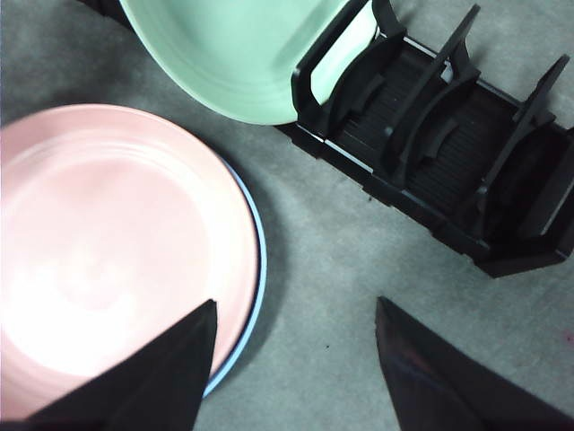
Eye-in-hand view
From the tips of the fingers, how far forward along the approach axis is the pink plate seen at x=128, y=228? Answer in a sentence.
The forward offset of the pink plate seen at x=128, y=228 from the gripper's fingertips along the approach axis is 15.3 cm.

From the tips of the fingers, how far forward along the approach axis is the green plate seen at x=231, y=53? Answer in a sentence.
The forward offset of the green plate seen at x=231, y=53 from the gripper's fingertips along the approach axis is 17.5 cm.

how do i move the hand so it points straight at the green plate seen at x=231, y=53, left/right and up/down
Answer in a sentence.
Lining the jaws up with the green plate seen at x=231, y=53 requires a translation of 4.0 cm to the left and 7.4 cm up.

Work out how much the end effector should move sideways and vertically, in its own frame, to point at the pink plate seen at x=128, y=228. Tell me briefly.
You'd move 11.4 cm to the left and 3.8 cm down.

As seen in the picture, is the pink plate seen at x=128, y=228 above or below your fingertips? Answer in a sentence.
In the picture, the pink plate seen at x=128, y=228 is above the fingertips.

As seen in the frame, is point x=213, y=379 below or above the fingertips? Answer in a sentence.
In the frame, point x=213, y=379 is below the fingertips.

